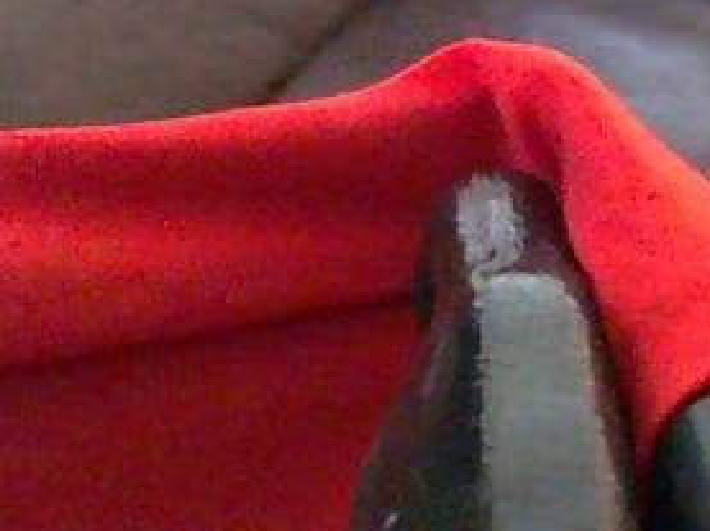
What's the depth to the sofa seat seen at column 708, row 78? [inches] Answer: 25.9 inches
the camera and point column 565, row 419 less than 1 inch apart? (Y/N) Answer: N
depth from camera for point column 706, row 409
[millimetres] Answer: 59 millimetres
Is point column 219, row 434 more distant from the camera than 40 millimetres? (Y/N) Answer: Y
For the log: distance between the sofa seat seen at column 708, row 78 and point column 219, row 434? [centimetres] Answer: 62.0 centimetres
